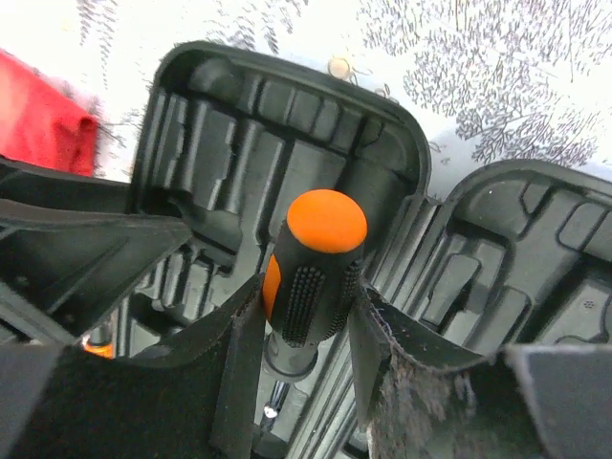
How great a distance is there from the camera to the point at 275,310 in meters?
0.126

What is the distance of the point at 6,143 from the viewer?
23.4 centimetres

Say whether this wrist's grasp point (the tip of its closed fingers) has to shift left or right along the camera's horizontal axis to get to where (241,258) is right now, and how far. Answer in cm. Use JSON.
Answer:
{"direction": "left", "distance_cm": 3.7}

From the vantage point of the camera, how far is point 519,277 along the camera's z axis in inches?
6.49

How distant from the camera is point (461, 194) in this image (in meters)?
0.164

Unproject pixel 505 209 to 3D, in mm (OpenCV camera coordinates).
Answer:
(86, -10, 162)

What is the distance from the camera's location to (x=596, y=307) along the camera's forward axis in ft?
0.515

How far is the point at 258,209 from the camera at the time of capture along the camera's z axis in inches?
7.73

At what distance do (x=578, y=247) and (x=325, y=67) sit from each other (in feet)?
0.457

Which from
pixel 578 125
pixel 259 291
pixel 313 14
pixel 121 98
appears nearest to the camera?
pixel 259 291

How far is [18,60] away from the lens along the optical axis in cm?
25.3

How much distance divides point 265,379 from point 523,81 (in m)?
0.207

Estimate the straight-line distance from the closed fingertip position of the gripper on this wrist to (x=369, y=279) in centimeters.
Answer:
4.9

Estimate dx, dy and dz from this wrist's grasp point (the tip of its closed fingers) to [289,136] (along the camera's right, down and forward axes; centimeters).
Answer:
(-0.9, -6.6, 3.2)

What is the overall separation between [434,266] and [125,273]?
0.517ft

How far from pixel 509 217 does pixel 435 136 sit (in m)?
0.050

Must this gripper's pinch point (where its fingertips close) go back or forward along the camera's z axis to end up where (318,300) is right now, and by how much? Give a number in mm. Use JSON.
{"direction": "back", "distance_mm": 31}

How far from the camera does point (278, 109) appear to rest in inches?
7.15

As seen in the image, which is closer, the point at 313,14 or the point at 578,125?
the point at 578,125

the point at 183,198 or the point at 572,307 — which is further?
the point at 183,198

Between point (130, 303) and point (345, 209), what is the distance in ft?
0.620

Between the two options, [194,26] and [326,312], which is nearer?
[326,312]

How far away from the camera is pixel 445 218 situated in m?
0.166

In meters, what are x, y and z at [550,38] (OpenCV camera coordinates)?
(0.098, -0.080, 0.151)

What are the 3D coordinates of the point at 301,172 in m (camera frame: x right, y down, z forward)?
(-0.004, -0.030, 0.183)

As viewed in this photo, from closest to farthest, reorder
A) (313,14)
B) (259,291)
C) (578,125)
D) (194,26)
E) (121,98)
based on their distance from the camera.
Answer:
1. (259,291)
2. (578,125)
3. (313,14)
4. (194,26)
5. (121,98)

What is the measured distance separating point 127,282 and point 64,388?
18.2cm
